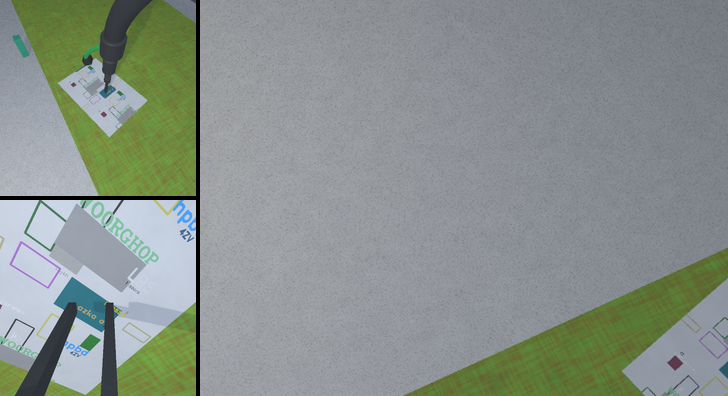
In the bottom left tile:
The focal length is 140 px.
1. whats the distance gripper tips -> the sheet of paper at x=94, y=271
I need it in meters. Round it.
around 0.03 meters
